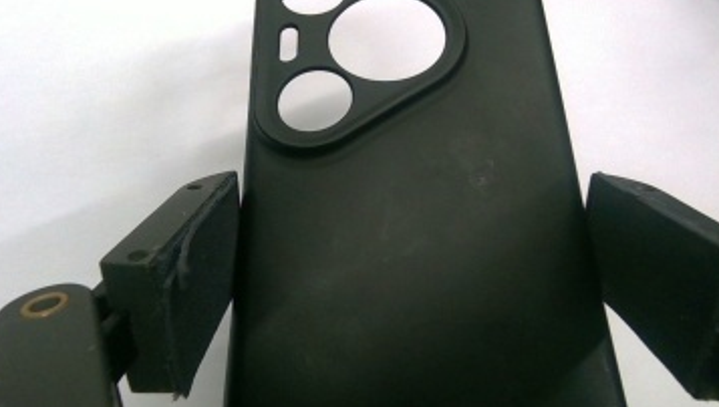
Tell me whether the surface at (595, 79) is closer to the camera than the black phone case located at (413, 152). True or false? False
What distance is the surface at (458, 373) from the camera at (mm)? About 80mm
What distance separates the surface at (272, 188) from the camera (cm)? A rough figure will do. About 9cm
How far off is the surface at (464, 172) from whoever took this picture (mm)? About 87mm
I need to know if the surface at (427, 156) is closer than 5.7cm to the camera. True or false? False
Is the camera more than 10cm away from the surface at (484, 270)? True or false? False
